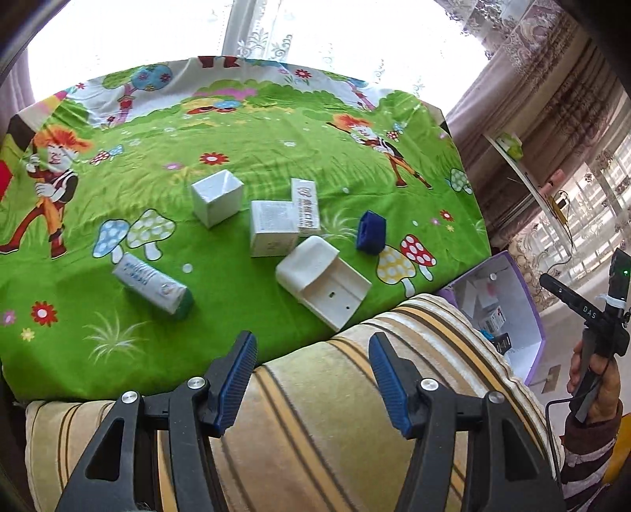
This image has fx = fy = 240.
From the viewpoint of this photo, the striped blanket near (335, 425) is 12.1 centimeters away.
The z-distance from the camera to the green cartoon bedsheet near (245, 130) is 34.1 centimeters.
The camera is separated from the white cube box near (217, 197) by 20.8 centimeters.
